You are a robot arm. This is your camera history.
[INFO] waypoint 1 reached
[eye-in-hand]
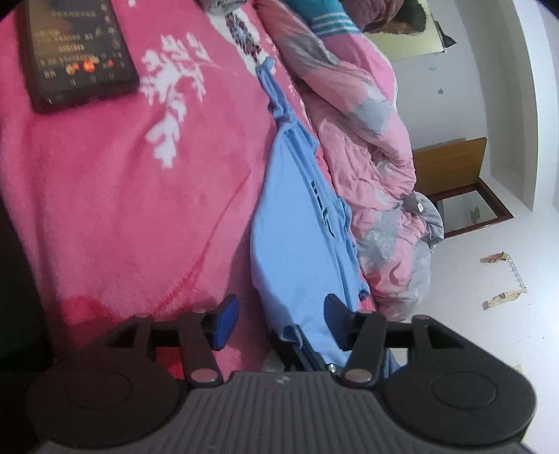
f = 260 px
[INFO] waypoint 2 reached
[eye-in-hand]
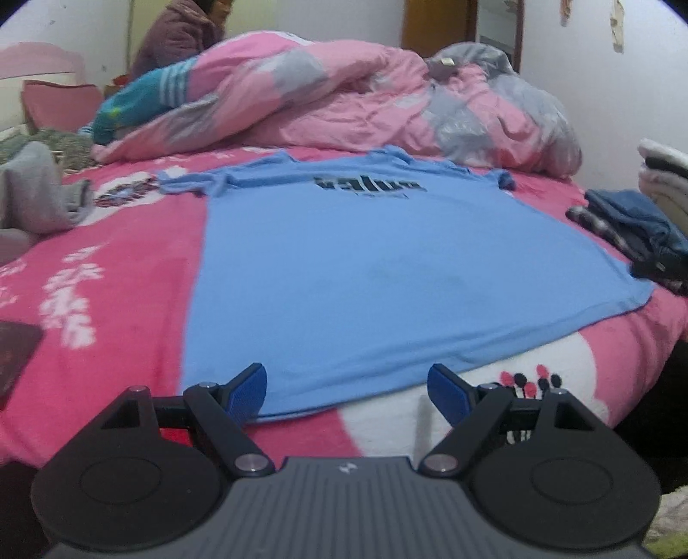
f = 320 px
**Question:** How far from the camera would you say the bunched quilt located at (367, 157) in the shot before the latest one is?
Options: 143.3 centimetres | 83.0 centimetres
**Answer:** 83.0 centimetres

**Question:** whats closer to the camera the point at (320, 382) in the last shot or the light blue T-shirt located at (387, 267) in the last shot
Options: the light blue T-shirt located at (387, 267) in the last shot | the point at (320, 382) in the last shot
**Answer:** the point at (320, 382) in the last shot

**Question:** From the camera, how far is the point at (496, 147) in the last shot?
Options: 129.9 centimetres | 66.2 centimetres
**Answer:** 66.2 centimetres

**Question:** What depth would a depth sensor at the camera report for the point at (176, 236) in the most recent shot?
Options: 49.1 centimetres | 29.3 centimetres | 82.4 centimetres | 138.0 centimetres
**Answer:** 29.3 centimetres

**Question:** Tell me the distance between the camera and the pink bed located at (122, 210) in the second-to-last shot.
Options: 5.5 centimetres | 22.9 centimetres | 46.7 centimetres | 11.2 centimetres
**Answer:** 11.2 centimetres

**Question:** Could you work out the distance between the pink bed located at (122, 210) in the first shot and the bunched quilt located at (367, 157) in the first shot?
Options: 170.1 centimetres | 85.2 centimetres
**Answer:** 85.2 centimetres

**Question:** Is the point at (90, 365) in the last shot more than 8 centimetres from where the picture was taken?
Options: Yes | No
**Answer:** Yes

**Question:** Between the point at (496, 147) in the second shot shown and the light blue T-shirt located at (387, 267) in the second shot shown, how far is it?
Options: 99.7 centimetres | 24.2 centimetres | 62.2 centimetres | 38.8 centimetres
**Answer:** 62.2 centimetres

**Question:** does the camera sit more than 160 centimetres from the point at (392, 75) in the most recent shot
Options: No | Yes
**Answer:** No

